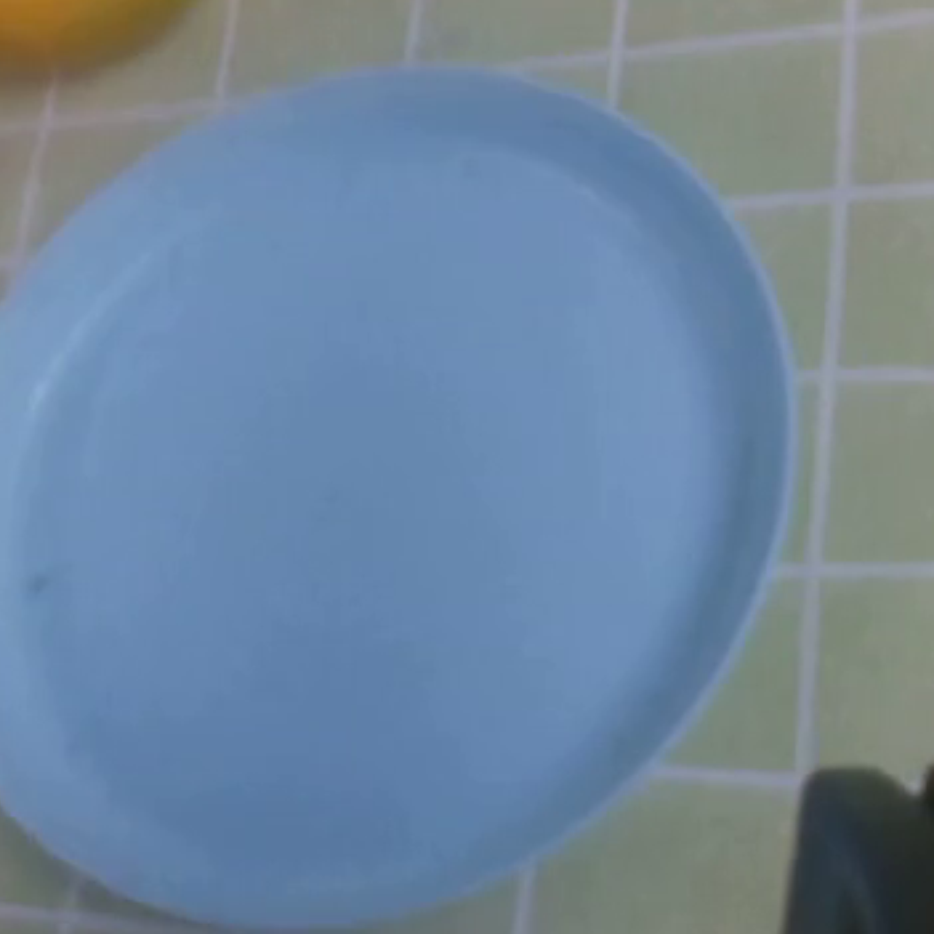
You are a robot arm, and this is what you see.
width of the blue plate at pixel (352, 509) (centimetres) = 19.1
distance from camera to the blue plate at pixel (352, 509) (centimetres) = 34.9
